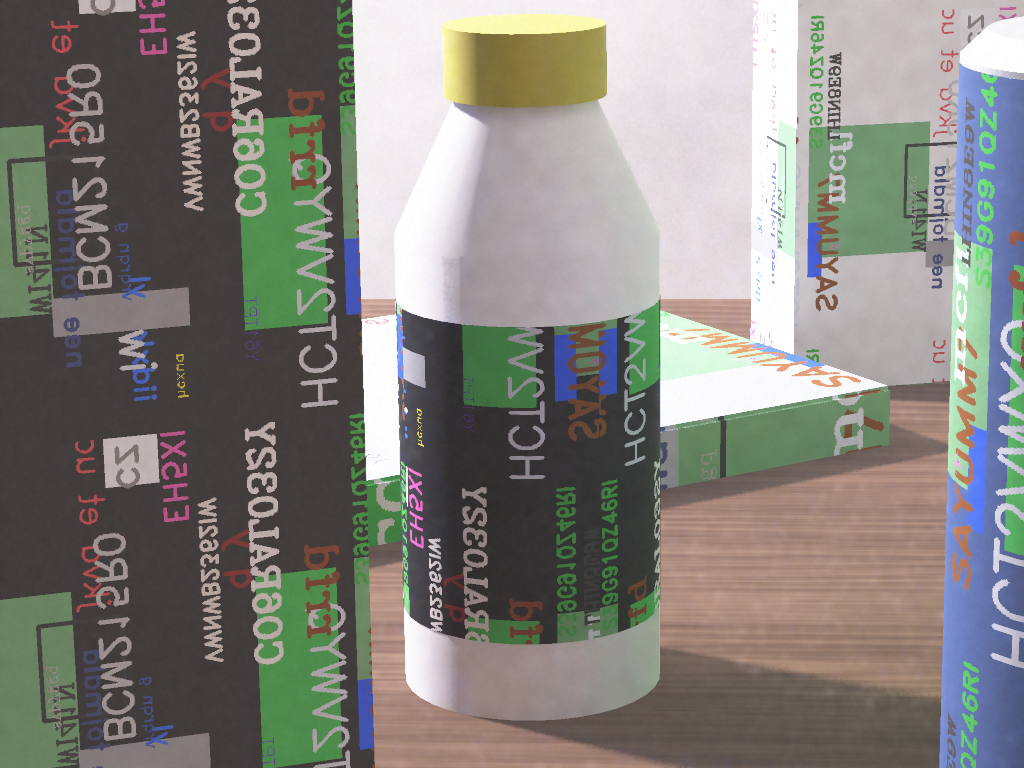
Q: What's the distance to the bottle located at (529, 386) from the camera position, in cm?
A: Somewhere near 47.8 cm.
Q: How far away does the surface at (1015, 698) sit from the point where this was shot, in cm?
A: Its depth is about 40.9 cm.
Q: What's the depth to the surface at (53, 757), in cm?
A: It's roughly 34.6 cm from the lens.
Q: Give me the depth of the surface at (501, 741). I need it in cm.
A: Roughly 48.4 cm from the viewpoint.
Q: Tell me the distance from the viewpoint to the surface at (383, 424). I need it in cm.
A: 63.7 cm, roughly.
